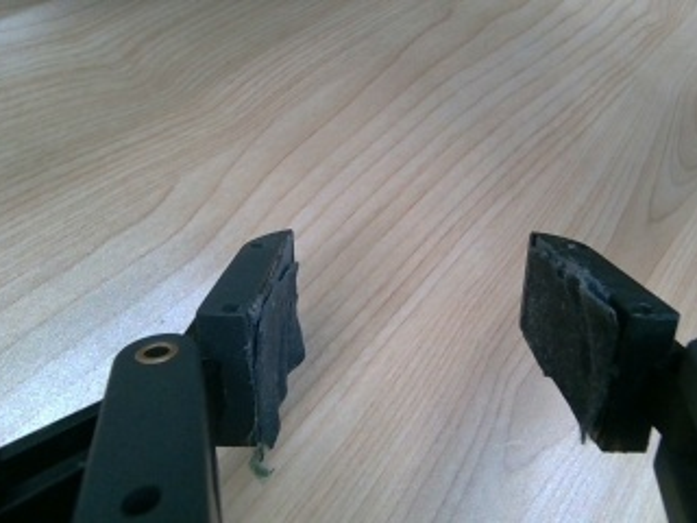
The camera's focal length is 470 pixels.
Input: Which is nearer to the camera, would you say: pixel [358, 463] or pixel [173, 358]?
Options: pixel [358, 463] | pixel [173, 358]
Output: pixel [173, 358]
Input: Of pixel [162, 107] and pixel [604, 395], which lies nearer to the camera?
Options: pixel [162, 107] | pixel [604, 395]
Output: pixel [604, 395]
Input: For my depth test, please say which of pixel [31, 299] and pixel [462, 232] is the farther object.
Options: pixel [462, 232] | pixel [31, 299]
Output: pixel [462, 232]
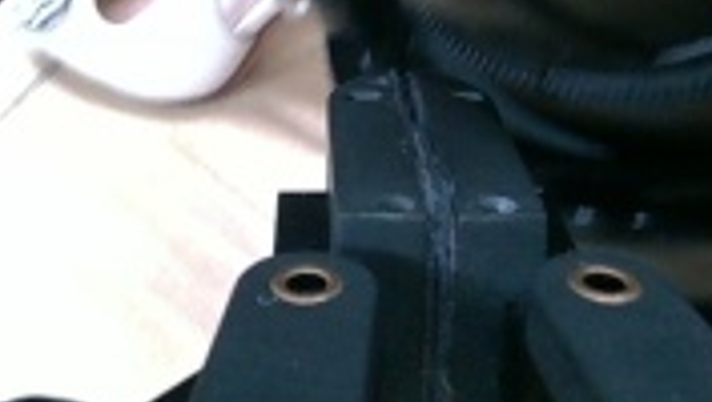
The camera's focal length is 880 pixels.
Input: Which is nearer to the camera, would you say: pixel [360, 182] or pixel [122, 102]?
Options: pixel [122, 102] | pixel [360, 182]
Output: pixel [360, 182]
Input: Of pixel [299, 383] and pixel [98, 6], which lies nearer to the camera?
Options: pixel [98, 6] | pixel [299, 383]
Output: pixel [299, 383]
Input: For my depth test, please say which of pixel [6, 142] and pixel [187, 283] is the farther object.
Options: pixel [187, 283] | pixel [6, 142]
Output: pixel [6, 142]
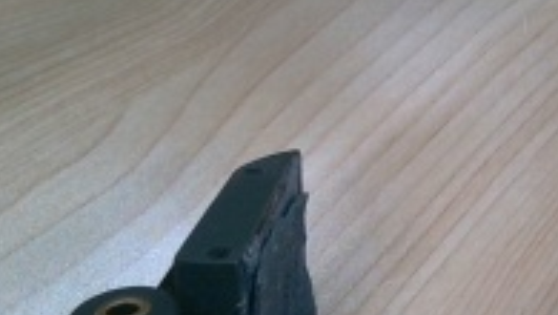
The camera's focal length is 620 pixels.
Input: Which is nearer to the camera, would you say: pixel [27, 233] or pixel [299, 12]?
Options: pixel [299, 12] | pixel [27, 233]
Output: pixel [27, 233]
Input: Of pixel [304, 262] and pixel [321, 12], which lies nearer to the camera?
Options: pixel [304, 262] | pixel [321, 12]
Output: pixel [304, 262]
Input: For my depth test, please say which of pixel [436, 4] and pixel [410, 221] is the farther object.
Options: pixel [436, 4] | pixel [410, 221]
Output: pixel [436, 4]
